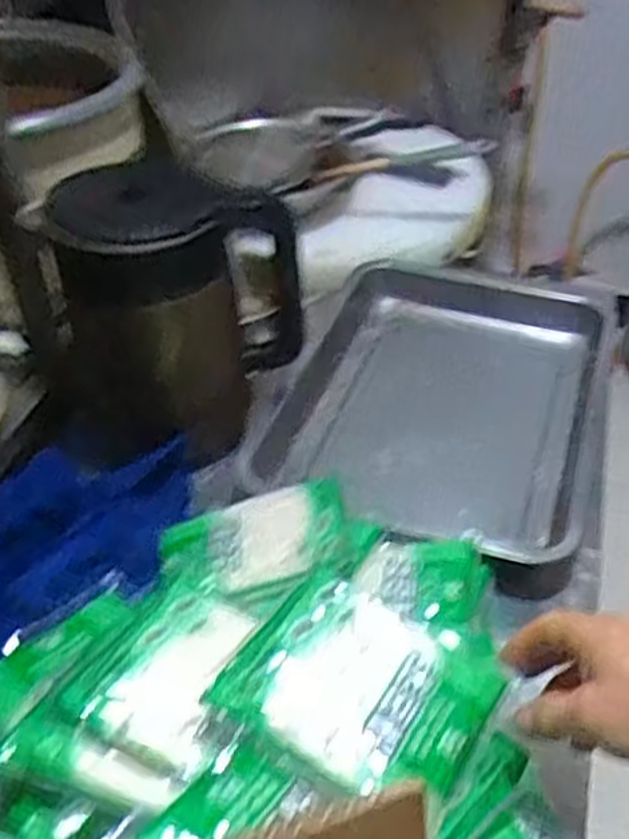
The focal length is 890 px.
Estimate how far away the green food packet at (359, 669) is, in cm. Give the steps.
Edges: (257, 632), (473, 750)
True size ≈ 15.3 cm
Size in the image = √((473 - 257)² + (750 - 632)²) = 246 px
Distance = focal length · true size / size in the image = 890 · 15.3 / 246 = 55.4 cm
